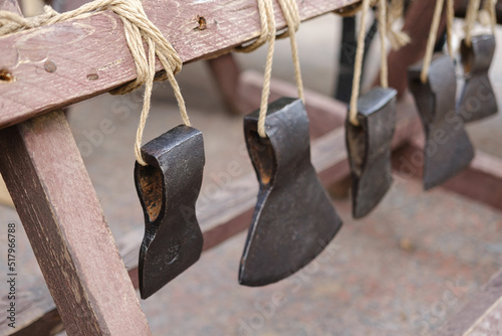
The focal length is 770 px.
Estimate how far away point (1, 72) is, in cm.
63.3
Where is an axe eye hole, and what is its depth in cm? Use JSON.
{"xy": [151, 189], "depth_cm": 70.2}
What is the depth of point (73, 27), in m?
0.655
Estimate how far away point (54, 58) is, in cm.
64.9
